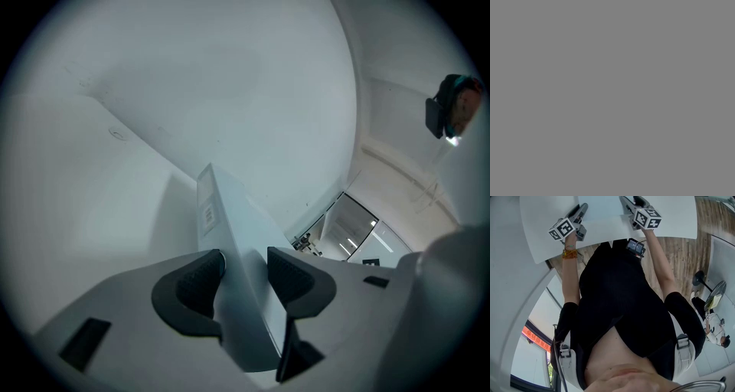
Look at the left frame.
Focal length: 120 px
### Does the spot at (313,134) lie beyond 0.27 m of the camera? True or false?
true

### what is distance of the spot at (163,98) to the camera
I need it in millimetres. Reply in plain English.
The z-distance from the camera to the spot at (163,98) is 281 mm.

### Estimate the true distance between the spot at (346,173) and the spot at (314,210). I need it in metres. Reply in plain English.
A straight line from the spot at (346,173) to the spot at (314,210) would be 0.685 m long.

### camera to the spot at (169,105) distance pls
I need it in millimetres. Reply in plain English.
The distance between the lens and the spot at (169,105) is 305 mm.

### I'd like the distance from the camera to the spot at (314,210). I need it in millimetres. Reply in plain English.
The spot at (314,210) has a depth from the camera of 1394 mm.

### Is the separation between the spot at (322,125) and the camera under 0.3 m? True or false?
false

